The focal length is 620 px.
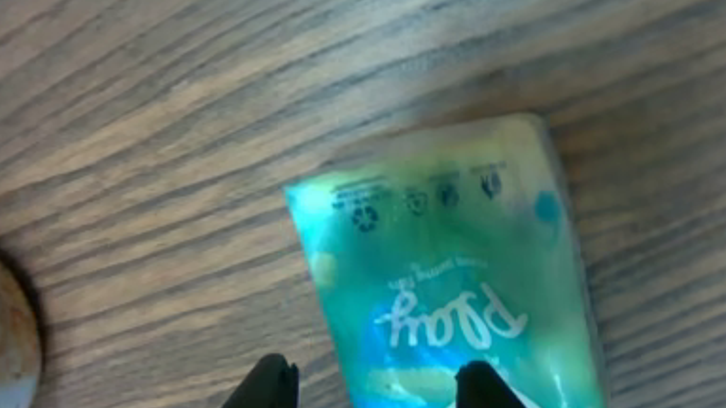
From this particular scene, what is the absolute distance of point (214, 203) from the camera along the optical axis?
0.149m

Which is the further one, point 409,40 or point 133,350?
point 133,350

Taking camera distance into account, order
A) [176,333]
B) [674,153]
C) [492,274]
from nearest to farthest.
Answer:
[492,274]
[674,153]
[176,333]

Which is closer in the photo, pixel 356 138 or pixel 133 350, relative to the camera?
pixel 356 138

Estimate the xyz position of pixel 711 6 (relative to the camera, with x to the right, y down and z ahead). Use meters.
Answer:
(0.070, -0.040, 0.117)

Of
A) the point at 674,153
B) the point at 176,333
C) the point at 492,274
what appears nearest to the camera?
the point at 492,274

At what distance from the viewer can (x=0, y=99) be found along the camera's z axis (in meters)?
0.155

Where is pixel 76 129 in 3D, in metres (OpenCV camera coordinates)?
(-0.070, -0.019, 0.152)

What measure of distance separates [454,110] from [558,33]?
27mm

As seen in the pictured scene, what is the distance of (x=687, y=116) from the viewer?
0.123 meters

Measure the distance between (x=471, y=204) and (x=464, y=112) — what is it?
0.036 meters

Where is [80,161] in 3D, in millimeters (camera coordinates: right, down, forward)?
(-70, -11, 154)

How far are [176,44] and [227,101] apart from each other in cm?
1.8

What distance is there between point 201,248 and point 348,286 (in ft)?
0.190

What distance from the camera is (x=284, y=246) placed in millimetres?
148

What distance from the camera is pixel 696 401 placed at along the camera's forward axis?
136 mm

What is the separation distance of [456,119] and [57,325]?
117mm

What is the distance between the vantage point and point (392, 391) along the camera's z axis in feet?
0.359

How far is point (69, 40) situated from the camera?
0.147m

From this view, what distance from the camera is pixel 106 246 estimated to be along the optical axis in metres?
0.158

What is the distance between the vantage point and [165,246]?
0.155 metres

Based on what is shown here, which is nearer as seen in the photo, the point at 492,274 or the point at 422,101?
the point at 492,274

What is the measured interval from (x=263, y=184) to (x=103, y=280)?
0.051 meters
